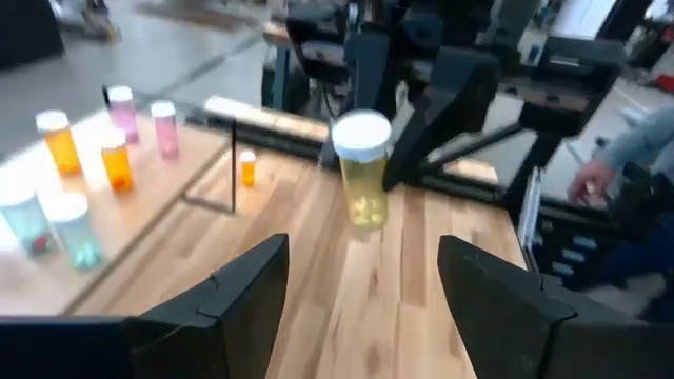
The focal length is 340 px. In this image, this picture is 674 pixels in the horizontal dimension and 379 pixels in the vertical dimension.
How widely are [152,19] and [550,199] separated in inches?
186.52

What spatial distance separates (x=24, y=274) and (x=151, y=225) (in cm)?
10.2

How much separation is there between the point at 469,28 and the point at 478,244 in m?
0.508

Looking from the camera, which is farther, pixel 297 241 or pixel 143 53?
pixel 143 53

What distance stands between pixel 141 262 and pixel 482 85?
489mm

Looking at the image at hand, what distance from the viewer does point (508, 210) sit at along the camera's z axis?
72.4 cm

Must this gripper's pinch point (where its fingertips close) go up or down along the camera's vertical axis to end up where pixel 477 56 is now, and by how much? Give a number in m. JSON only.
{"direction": "up", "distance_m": 0.093}

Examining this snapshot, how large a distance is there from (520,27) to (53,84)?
326.0cm

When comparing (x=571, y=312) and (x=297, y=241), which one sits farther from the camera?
(x=297, y=241)

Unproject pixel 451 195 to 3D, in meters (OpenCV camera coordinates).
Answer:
(0.242, 0.007, 0.735)

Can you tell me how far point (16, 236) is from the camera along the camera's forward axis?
0.931ft

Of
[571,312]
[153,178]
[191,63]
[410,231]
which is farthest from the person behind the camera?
[191,63]

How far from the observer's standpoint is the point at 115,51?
123.63 inches

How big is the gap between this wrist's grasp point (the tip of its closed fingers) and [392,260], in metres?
0.468

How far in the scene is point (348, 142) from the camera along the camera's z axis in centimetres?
15.9

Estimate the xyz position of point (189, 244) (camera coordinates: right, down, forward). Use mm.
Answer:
(-228, 80, 518)

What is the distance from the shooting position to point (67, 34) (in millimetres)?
3257

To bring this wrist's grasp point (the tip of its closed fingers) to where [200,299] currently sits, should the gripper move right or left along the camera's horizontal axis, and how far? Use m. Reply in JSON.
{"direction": "left", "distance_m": 0.036}

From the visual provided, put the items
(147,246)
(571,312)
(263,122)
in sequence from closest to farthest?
1. (571,312)
2. (147,246)
3. (263,122)

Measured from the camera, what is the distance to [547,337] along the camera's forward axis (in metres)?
0.061

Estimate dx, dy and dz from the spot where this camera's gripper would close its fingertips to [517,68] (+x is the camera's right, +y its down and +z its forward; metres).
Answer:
(0.090, -0.088, 0.079)

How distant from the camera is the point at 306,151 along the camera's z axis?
0.760 metres

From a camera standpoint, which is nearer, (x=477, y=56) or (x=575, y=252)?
(x=477, y=56)

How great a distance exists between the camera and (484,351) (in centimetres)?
8.1

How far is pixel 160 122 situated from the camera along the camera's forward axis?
0.415 metres

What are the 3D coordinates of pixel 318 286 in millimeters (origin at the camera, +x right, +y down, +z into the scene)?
(-30, 138, 497)
